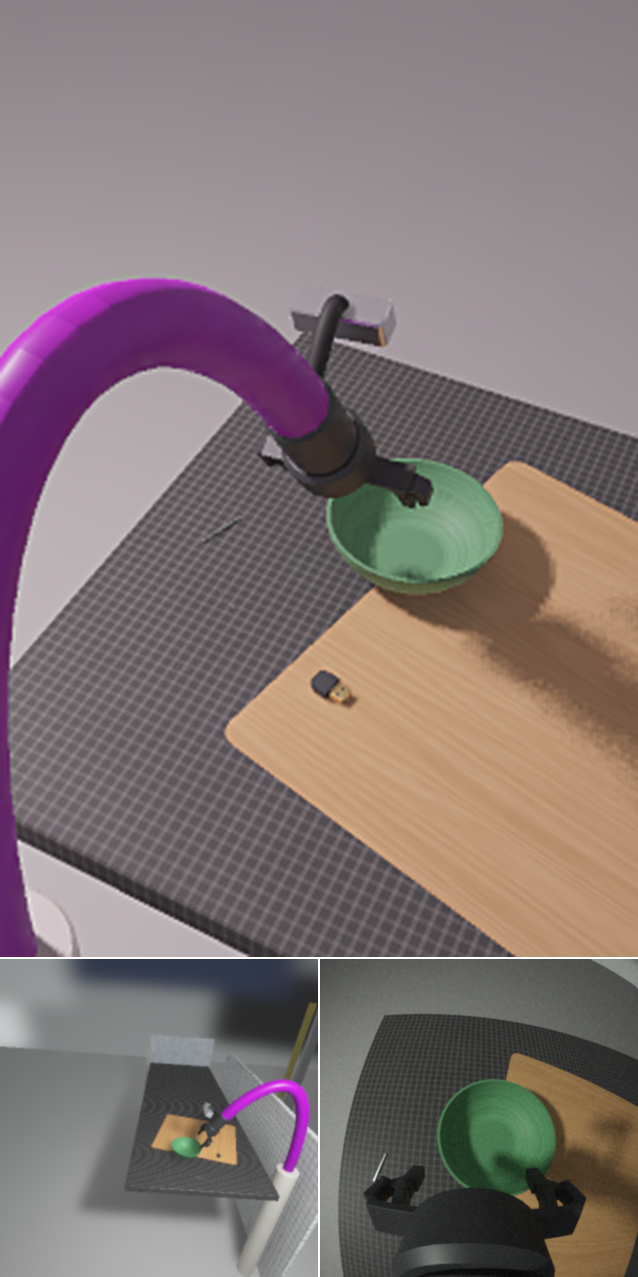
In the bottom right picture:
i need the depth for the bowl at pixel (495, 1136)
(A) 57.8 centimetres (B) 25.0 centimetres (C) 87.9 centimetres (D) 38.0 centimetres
(B)
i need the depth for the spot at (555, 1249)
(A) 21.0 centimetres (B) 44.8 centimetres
(A)
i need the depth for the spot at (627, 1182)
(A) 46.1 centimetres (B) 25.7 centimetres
(B)
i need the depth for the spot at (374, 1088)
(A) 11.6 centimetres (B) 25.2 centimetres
(B)
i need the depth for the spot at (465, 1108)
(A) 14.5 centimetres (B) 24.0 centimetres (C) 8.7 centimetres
(B)
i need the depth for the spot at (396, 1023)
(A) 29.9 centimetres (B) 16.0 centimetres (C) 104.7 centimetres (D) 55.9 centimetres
(A)
